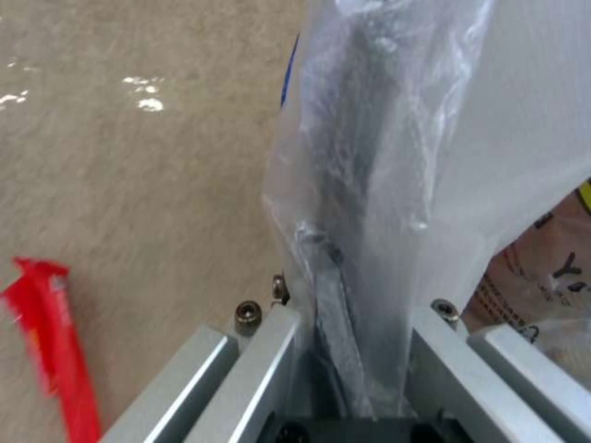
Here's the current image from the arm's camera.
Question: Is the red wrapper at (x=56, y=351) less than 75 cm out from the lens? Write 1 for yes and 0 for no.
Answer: 1

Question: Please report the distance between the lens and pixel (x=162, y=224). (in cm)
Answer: 39.2 cm

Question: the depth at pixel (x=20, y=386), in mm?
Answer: 324 mm

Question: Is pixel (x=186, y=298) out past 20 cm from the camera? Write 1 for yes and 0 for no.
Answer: 1

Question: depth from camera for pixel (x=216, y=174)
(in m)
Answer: 0.421 m

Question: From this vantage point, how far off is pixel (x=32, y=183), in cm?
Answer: 37.5 cm

